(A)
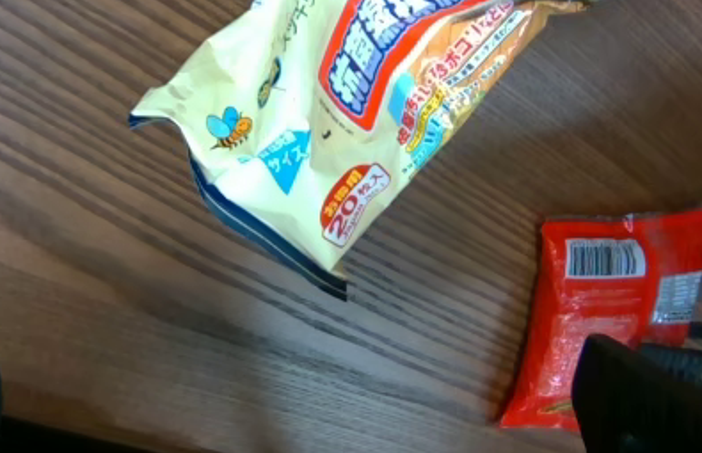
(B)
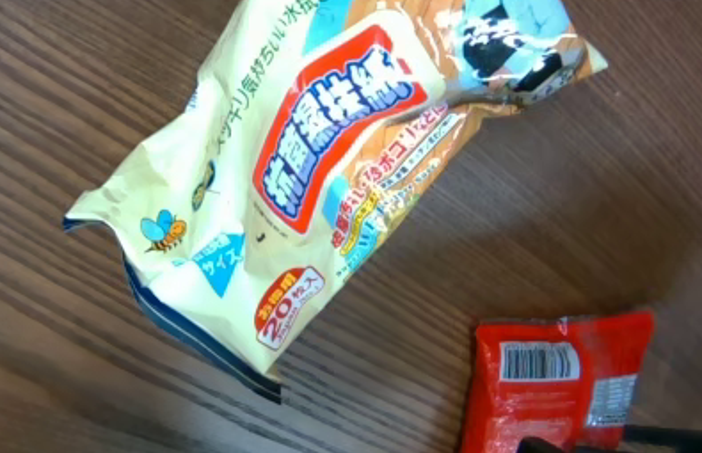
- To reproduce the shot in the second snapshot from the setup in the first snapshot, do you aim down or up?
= up
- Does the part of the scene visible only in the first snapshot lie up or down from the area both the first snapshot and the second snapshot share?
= down
